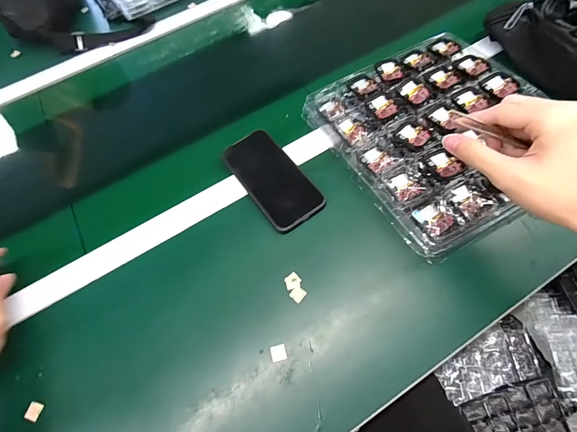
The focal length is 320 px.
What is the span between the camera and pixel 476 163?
29.3cm

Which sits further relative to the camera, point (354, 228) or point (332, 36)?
point (332, 36)

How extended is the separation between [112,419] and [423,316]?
35.5cm

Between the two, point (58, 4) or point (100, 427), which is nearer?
point (100, 427)

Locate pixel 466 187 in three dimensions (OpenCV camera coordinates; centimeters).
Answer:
(22.0, -3.6, 39.1)

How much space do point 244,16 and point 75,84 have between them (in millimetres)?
695

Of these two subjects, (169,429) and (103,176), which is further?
(103,176)

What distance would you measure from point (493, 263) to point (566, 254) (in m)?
0.077

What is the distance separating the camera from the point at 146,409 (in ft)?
1.117

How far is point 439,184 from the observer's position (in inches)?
15.27

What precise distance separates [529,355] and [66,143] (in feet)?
5.687

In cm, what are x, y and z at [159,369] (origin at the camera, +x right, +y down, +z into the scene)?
(-14.3, 17.1, 35.3)

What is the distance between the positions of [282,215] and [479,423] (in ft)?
2.667

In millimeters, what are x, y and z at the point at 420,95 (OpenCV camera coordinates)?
(185, -169, 443)

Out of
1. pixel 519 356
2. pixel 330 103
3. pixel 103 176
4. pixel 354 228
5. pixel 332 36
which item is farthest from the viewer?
pixel 332 36

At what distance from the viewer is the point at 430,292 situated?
372 millimetres

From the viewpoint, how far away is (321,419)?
12.58 inches

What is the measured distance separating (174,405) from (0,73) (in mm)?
753

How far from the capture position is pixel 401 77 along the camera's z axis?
0.469 meters

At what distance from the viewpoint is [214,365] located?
0.351 metres

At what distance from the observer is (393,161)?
0.407m

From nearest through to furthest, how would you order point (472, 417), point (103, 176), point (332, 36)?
point (472, 417)
point (103, 176)
point (332, 36)

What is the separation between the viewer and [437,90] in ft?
1.462
